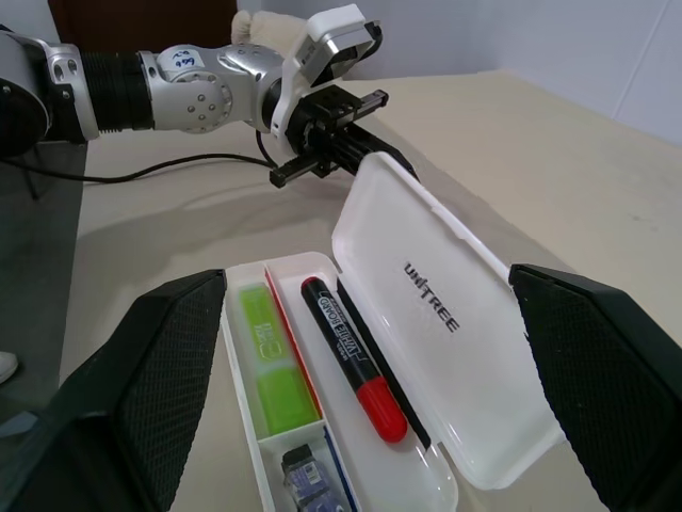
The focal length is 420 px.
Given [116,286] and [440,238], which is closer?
[440,238]

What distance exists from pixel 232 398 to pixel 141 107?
221 millimetres

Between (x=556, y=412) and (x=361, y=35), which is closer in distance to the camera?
(x=556, y=412)

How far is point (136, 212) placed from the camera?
39.2 centimetres

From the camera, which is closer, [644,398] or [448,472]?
[644,398]

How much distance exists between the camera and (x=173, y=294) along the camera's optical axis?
7.7 cm

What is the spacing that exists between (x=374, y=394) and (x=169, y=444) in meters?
0.172

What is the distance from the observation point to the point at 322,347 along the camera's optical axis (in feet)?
0.871

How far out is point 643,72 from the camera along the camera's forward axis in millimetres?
637

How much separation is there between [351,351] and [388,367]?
0.025 meters

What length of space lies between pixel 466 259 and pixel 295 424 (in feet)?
0.403

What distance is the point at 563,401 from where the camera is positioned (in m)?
0.082

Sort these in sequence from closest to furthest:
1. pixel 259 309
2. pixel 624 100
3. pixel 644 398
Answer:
1. pixel 644 398
2. pixel 259 309
3. pixel 624 100

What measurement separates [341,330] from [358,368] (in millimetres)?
30

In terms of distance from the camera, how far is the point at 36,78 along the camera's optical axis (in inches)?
10.70

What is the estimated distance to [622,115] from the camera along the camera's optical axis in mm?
674

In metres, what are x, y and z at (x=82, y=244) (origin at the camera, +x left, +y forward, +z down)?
(0.214, 0.353, -0.010)

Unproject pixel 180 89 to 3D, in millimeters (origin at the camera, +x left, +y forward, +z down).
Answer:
(116, 312, -125)

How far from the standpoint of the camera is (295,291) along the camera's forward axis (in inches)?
11.97

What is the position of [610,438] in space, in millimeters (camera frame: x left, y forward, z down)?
(-45, 69, 30)

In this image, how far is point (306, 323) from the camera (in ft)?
0.922

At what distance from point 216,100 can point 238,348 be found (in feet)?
0.640

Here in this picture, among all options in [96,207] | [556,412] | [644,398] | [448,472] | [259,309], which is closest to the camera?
[644,398]
